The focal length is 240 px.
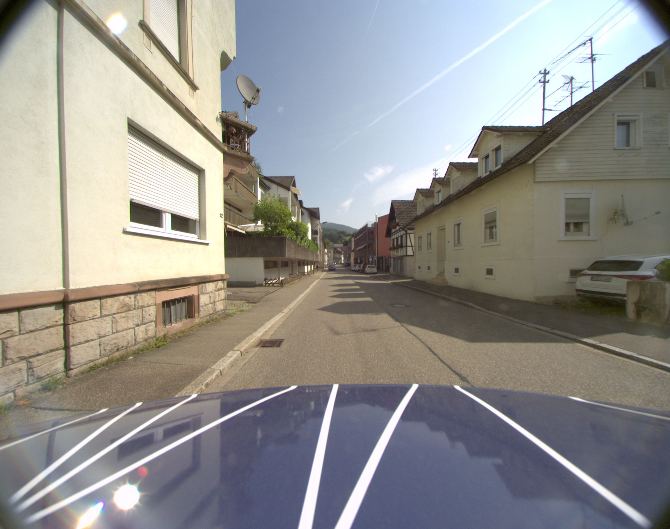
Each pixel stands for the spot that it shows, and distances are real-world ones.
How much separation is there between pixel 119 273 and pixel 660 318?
10630mm

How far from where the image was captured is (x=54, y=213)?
109 inches

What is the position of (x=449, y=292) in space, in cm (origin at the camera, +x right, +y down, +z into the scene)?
(641, 140, 1327)

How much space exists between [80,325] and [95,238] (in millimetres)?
1146

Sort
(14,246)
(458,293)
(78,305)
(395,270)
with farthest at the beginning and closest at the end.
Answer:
(395,270) > (458,293) > (78,305) > (14,246)

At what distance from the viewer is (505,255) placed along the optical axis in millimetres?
9975

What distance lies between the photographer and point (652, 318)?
5.28 meters

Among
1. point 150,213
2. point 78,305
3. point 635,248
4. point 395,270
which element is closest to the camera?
point 78,305

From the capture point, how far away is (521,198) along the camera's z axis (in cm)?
905

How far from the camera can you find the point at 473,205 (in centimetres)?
1226

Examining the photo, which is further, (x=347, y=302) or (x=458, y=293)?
(x=458, y=293)

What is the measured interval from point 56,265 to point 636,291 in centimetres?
1078

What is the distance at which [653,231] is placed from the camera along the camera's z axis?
8393 millimetres

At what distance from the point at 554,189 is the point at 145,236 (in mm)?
12170

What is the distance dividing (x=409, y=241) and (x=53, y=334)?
25501 millimetres

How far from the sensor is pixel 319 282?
21580 mm

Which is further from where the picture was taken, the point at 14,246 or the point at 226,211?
the point at 226,211

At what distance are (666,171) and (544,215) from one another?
4406 millimetres

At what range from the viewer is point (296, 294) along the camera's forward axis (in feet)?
43.2

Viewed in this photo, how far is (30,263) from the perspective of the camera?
8.43 ft

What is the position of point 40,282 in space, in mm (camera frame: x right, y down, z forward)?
(-3331, 175, 2648)

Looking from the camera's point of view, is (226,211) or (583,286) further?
(226,211)

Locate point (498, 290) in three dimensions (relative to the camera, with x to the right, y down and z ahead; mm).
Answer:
(7160, 1053, 10373)
